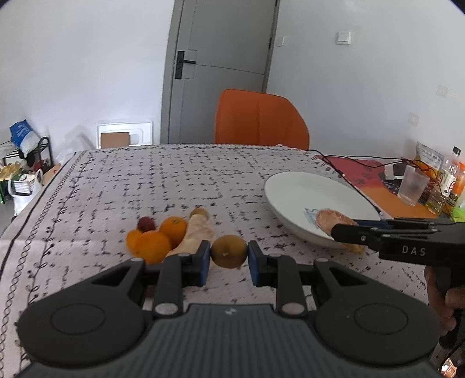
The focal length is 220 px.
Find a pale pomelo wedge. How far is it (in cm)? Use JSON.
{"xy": [196, 233], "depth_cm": 23.2}
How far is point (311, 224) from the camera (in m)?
0.31
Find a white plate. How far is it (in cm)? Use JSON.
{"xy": [308, 198], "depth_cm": 37.7}
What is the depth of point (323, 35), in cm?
101.1
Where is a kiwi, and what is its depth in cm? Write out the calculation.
Pixel: (229, 251)
Opposite edges: (229, 234), (229, 268)
Apparent size = 268 - 234 = 34 px
Actual size ≈ 2.3 cm
Distance = focal length × actual size / apparent size = 220 × 2.3 / 34 = 14.9 cm
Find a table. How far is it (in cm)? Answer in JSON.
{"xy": [116, 186], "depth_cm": 33.7}
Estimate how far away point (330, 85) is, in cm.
107.6
